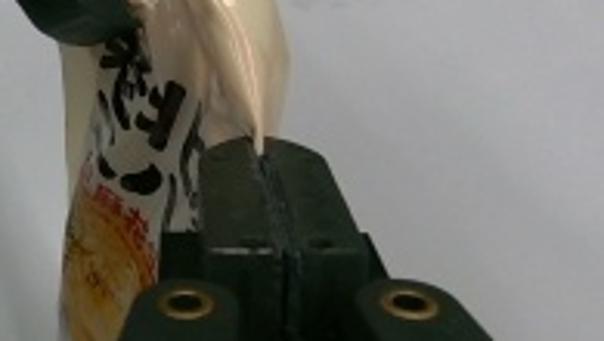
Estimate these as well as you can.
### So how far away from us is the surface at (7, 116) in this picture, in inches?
12.4 inches.

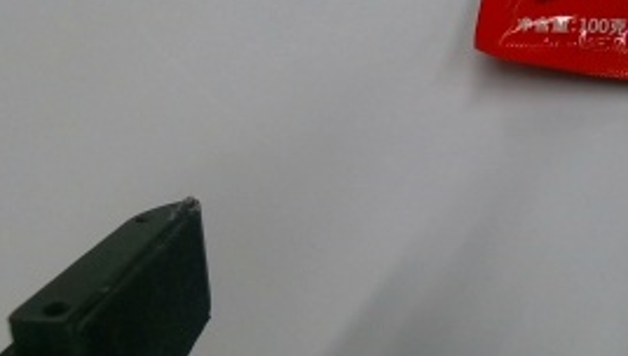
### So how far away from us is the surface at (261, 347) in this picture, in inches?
5.9 inches.

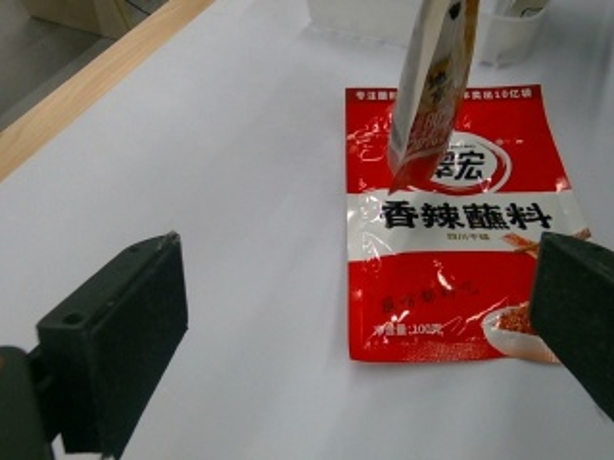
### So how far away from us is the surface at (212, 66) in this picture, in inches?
16.1 inches.

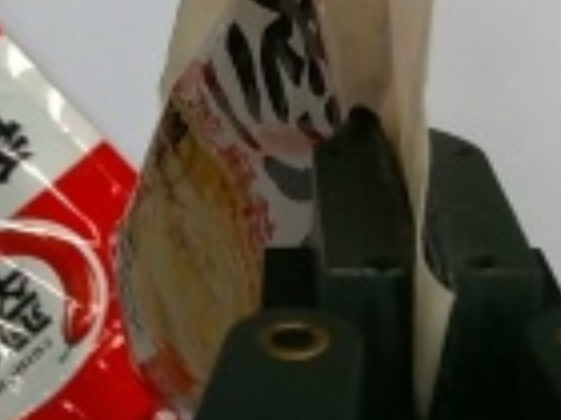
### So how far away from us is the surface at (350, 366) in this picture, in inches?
2.6 inches.

